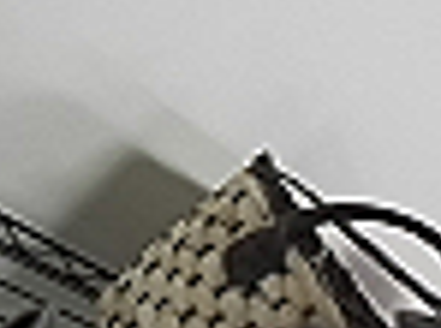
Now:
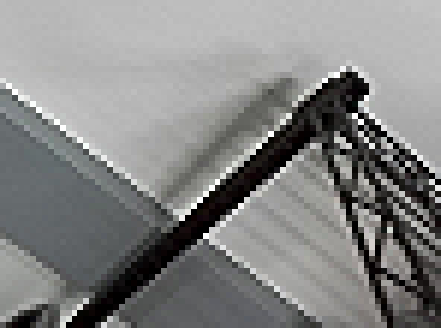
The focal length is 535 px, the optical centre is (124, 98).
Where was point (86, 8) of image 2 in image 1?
out of view
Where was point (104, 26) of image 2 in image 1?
out of view
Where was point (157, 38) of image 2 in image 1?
out of view
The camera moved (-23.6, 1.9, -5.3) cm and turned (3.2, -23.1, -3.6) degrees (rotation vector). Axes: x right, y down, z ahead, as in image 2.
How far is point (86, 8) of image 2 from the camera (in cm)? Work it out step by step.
Match in image 1: out of view, so can't triangulate
Depth ≈ 47.8 cm
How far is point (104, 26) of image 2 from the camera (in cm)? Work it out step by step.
Match in image 1: out of view, so can't triangulate
Depth ≈ 48.4 cm
